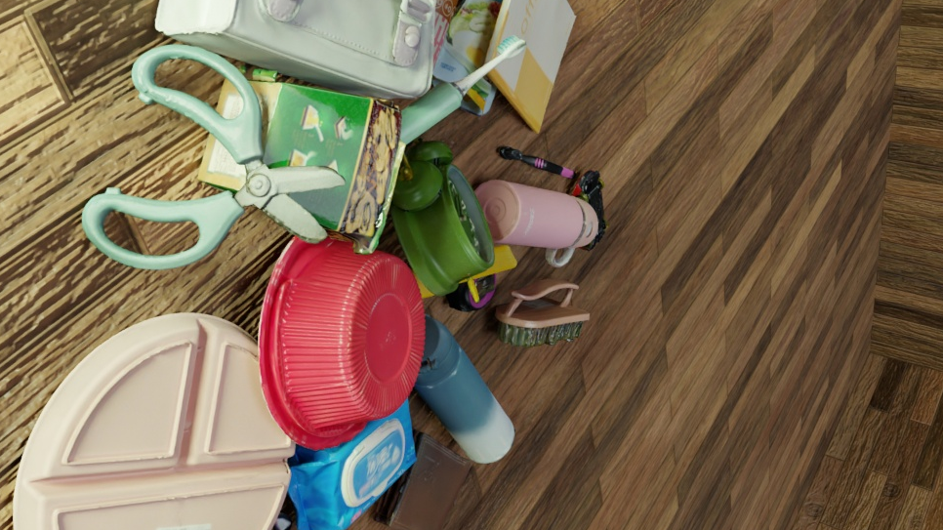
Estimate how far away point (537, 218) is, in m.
0.963
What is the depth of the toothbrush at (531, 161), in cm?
102.9
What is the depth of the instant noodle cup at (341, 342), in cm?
74.7
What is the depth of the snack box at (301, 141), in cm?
65.3
